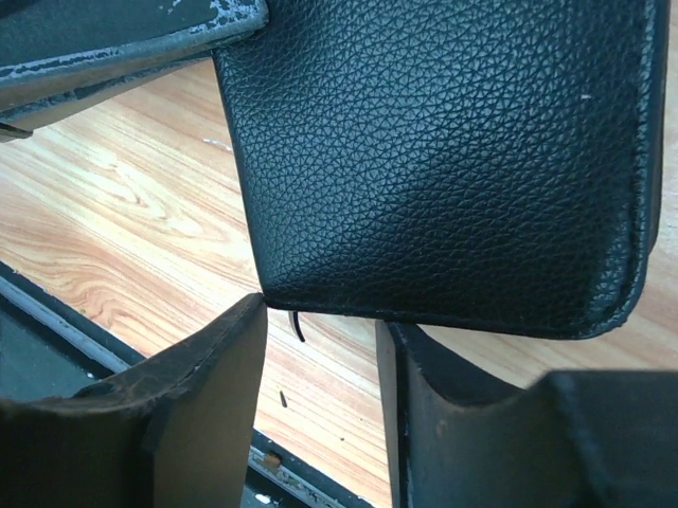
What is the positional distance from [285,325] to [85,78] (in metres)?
0.11

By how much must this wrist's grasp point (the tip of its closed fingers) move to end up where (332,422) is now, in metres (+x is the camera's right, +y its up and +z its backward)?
(0.004, -0.050, -0.032)

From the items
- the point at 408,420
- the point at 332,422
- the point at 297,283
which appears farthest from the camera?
the point at 332,422

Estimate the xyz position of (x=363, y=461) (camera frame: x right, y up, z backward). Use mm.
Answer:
(10, -83, -180)

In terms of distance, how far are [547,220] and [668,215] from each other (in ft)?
0.12

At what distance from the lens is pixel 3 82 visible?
0.10 meters

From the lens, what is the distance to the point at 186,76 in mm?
161

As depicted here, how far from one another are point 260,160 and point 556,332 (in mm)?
88

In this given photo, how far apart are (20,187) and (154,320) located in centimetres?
10.0

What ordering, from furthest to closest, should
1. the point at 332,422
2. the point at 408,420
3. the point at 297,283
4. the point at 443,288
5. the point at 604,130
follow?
the point at 332,422
the point at 297,283
the point at 443,288
the point at 604,130
the point at 408,420

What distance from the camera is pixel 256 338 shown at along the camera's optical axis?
0.13 meters

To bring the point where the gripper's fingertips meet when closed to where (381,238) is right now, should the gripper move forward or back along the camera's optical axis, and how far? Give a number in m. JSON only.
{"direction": "back", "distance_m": 0.033}

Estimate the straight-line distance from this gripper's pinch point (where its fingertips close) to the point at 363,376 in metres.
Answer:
0.04

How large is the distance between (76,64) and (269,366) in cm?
12.8

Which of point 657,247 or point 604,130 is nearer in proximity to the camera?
point 604,130

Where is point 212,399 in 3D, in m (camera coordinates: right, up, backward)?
(-0.024, -0.027, -0.085)

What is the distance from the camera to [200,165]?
171 mm

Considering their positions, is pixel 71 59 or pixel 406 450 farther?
pixel 71 59

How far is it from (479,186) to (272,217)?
5.8cm

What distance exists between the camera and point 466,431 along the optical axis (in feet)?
0.15

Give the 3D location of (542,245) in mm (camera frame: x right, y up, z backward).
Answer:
(45, 2, -101)

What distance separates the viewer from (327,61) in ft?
0.37

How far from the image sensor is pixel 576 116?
9.3cm

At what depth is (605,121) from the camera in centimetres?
9.1

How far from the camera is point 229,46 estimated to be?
0.406 feet

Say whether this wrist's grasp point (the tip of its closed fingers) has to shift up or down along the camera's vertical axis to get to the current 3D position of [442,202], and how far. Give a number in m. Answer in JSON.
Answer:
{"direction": "up", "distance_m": 0.029}
